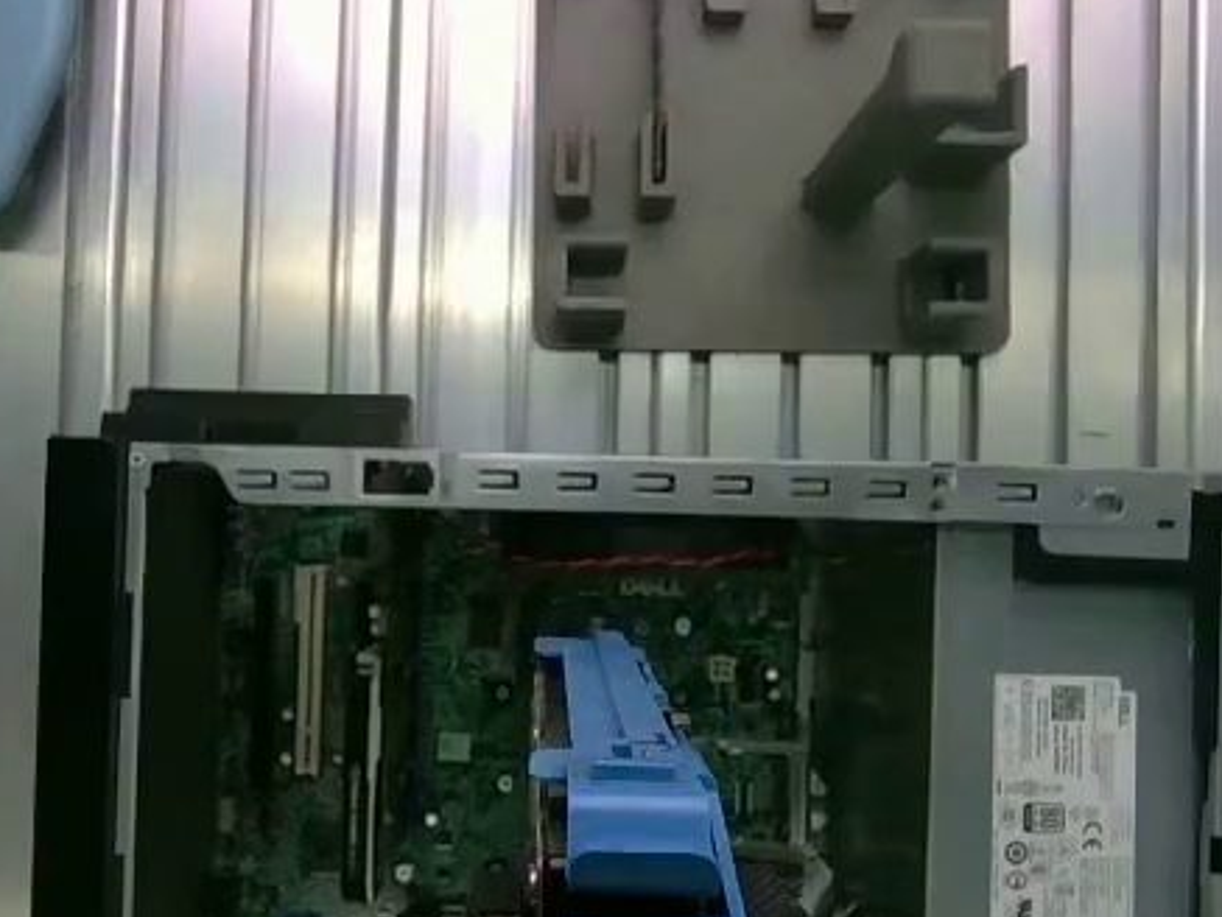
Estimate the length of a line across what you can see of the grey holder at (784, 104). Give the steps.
Physical span ≈ 20.3 cm
Edges: (539, 94), (1025, 98)
Span in the image = √((1025 − 539)² + (98 − 94)²) = 486 px
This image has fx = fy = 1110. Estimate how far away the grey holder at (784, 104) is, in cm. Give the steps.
Distance from the camera = focal length × physical span / span in the image = 1110 × 20.3 / 486 = 46.4 cm
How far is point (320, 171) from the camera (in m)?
0.494
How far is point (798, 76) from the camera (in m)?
0.485
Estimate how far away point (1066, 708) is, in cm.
32.8
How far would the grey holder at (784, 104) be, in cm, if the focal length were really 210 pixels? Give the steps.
Distance from the camera = focal length × physical span / span in the image = 210 × 20.3 / 486 = 8.8 cm
